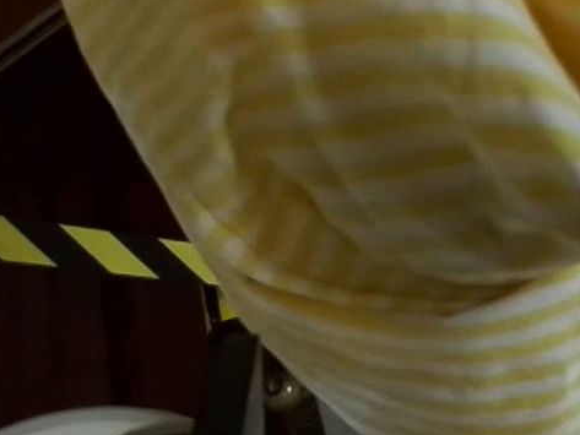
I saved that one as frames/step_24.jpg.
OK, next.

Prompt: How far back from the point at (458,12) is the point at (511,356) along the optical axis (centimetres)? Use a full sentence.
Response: From the camera, the point at (511,356) is more distant than the point at (458,12) by 3.9 centimetres.

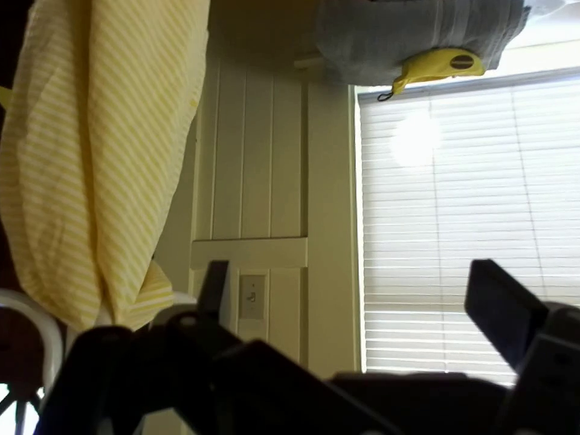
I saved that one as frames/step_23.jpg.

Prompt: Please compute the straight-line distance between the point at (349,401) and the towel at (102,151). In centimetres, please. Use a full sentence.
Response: As the crow flies, the point at (349,401) to the towel at (102,151) is 28.7 centimetres.

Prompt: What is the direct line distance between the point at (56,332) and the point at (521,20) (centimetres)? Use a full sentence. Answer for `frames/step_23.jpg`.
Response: The point at (521,20) lies at a distance from the point at (56,332) of about 95.8 centimetres.

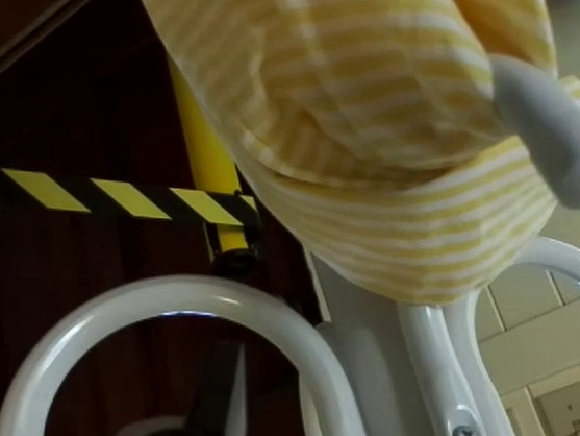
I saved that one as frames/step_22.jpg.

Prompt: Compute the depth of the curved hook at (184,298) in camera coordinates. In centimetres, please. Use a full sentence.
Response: The curved hook at (184,298) is at a depth of 29.6 centimetres.

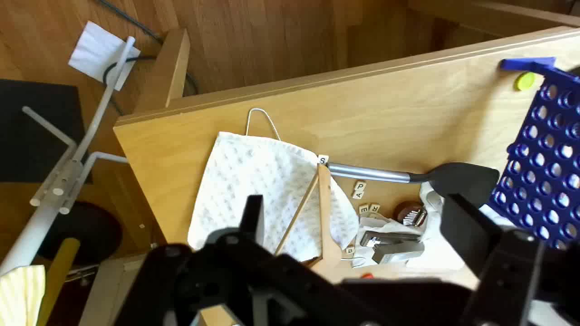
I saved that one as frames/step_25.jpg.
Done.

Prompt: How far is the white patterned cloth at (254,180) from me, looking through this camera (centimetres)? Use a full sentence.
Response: Along the camera's viewing axis, the white patterned cloth at (254,180) is 54.1 centimetres out.

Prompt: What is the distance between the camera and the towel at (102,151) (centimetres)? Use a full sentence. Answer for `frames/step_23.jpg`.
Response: The distance from the camera to the towel at (102,151) is 31.2 centimetres.

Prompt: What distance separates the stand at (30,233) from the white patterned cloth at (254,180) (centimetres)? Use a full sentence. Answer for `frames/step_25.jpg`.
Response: A string stretched from the stand at (30,233) to the white patterned cloth at (254,180) would measure 47.2 centimetres.

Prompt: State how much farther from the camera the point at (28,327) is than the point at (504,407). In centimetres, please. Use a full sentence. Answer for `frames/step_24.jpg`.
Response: From the camera, the point at (28,327) is more distant than the point at (504,407) by 127.8 centimetres.

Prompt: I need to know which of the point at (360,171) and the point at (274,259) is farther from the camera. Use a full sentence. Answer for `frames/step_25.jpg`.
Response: Comparing the point at (360,171) with the point at (274,259), the object at greater depth is the point at (360,171).

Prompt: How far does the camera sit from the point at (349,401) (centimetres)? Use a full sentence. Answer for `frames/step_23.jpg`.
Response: From where the picture was taken, the point at (349,401) is about 7.7 centimetres away.

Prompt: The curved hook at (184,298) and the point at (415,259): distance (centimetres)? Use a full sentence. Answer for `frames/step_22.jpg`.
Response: The straight-line distance between the curved hook at (184,298) and the point at (415,259) is 9.5 centimetres.

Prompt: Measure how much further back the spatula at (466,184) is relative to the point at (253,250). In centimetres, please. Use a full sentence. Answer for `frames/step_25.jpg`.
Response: Depth-wise, the spatula at (466,184) exceeds the point at (253,250) by 50.6 centimetres.

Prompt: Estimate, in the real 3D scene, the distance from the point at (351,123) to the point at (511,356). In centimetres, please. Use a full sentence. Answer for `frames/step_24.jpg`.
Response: The point at (511,356) lies at a distance from the point at (351,123) of about 6.0 centimetres.

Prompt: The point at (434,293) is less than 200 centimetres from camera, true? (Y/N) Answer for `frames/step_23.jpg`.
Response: Y.

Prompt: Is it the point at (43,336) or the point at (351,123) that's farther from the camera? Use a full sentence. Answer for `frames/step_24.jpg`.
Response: Ranking the point at (43,336) and the point at (351,123) by depth, the farther comes out as the point at (43,336).

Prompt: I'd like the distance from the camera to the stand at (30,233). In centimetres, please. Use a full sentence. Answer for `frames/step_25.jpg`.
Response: Seen from the camera, the stand at (30,233) lies at a depth of 64.6 centimetres.

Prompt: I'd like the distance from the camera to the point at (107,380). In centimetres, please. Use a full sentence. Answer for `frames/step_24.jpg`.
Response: The point at (107,380) lies at roughly 131.7 centimetres from the camera.

